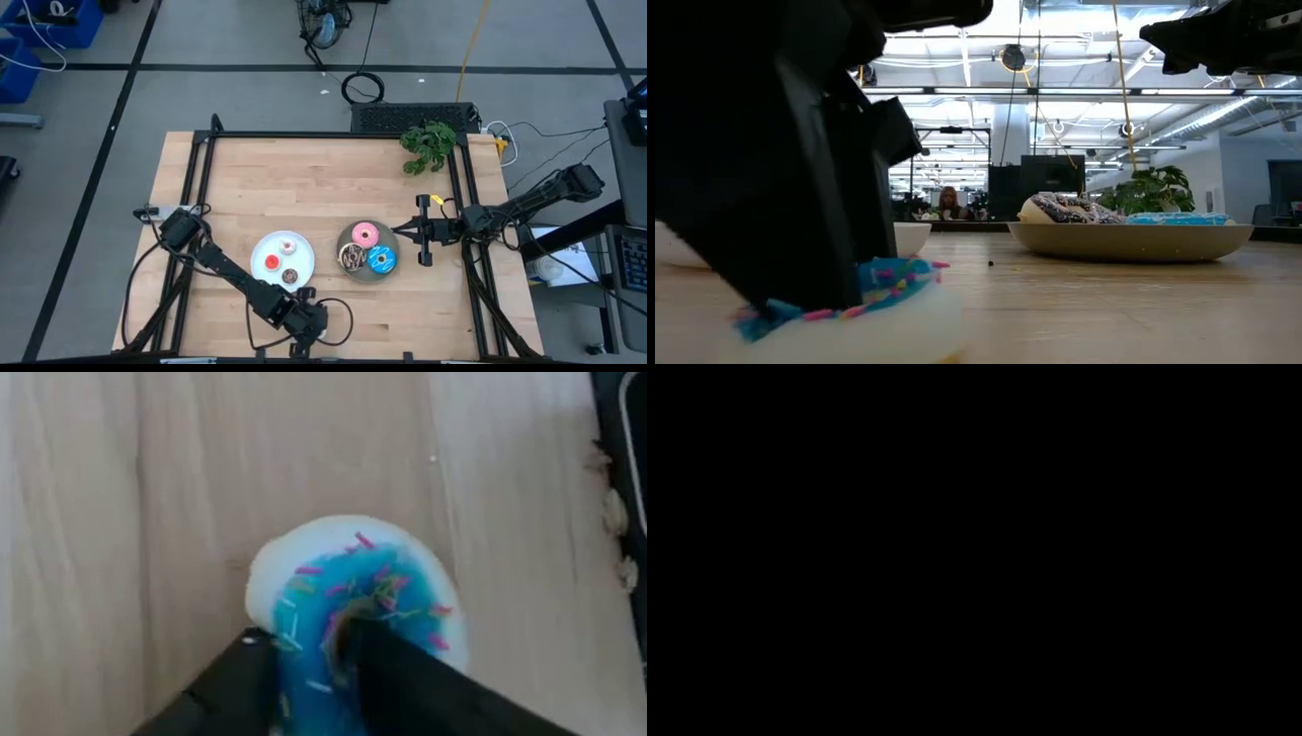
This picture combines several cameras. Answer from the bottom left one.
**The surface at (x=633, y=721) or the blue tiny donut seen at (x=355, y=639), which one's closer?**
The blue tiny donut seen at (x=355, y=639), I think.

**Estimate how far the blue tiny donut seen at (x=355, y=639) lies from the desk seen at (x=31, y=493) in the physical scene.**
They're about 6.7 centimeters apart.

**How much distance separates the camera from the surface at (x=329, y=660)?**
The surface at (x=329, y=660) sits about 9.3 centimeters away.

**Give me the range from the camera to the desk seen at (x=31, y=493).**
It's roughly 9.3 centimeters from the lens.

**Check whether the distance from the camera to the surface at (x=521, y=372) is below 30 centimeters.**
Yes

**Based on this photo, what's the distance between the surface at (x=521, y=372) and the surface at (x=633, y=721)?**
I get 8.4 centimeters.

**Give me the depth of the surface at (x=356, y=562).**
The depth is 9.3 centimeters.

**What's the distance to the surface at (x=55, y=433) from the camera position?**
It's about 9.5 centimeters away.

